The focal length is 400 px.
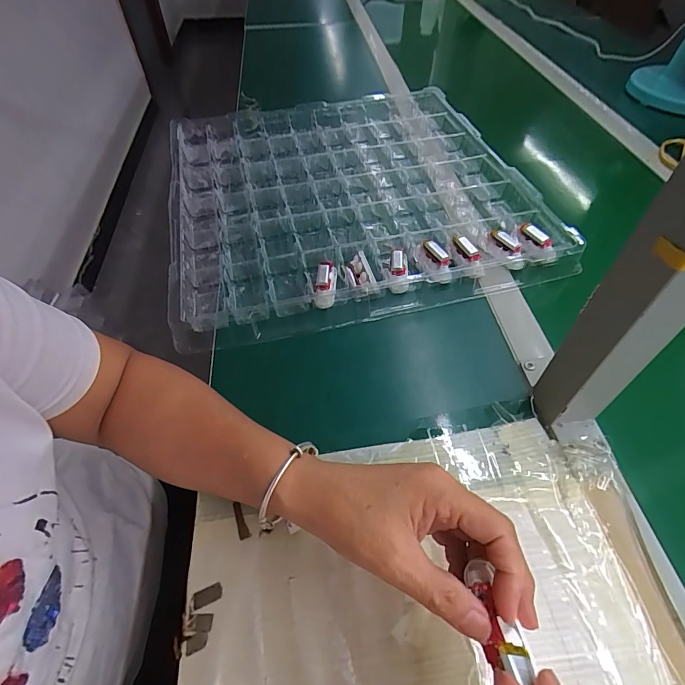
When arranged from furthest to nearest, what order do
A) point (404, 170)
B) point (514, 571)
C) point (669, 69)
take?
1. point (669, 69)
2. point (404, 170)
3. point (514, 571)

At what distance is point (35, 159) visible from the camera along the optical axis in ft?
4.82

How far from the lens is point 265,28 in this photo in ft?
3.76

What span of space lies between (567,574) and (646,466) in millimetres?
472

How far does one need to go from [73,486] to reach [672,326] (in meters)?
0.49

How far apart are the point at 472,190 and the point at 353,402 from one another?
34.9 centimetres

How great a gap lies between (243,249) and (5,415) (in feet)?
1.08

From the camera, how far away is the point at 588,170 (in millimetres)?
1030

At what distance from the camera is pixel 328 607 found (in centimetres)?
27.3

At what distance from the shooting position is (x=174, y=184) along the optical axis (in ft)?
1.83

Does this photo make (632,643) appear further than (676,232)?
Yes

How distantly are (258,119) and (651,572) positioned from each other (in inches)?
30.59

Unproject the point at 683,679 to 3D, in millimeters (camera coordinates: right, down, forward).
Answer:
(208, 205, 244)

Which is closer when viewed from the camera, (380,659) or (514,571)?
(514,571)

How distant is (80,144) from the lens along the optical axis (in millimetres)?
1576

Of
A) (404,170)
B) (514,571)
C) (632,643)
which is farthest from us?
(404,170)

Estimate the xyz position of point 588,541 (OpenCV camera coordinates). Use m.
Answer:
(0.180, 0.145, 0.292)

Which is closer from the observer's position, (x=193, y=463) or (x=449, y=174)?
(x=193, y=463)

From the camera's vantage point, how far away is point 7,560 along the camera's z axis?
231 millimetres

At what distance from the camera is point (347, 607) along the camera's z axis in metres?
0.27

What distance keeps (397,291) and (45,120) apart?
1.64 metres

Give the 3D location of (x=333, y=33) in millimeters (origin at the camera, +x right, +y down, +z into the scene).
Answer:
(-28, -961, 1253)

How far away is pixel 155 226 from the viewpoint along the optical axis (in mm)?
1801
